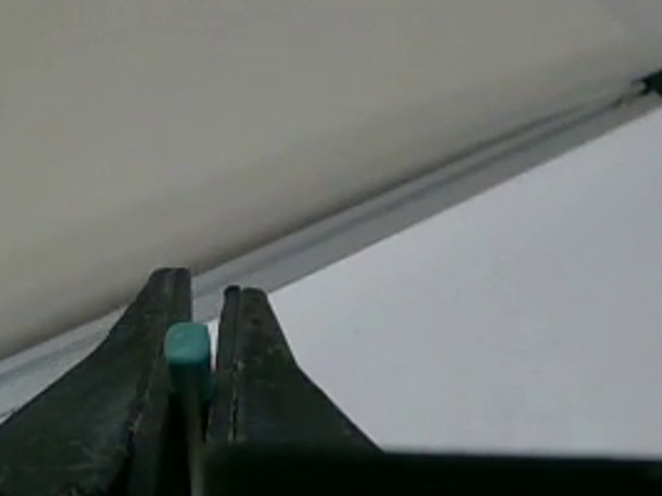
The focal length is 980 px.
Tell me the distance from the viewpoint to the spot at (x=345, y=353). Answer: 71.8 cm
What's the z-distance of the spot at (x=554, y=75) from the camera? Answer: 87.0 cm
what is distance of the spot at (x=298, y=204) to the camera Answer: 77.6 cm
the spot at (x=621, y=249) further than 190 cm from cam
(Y/N) Answer: N
